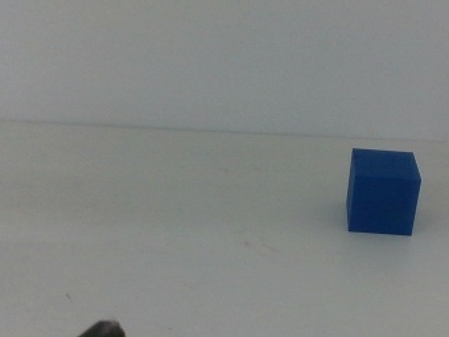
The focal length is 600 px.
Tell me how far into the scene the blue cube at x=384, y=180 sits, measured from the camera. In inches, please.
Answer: The camera is 17.6 in from the blue cube at x=384, y=180.
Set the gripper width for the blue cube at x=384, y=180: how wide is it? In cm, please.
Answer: Somewhere near 5.2 cm.
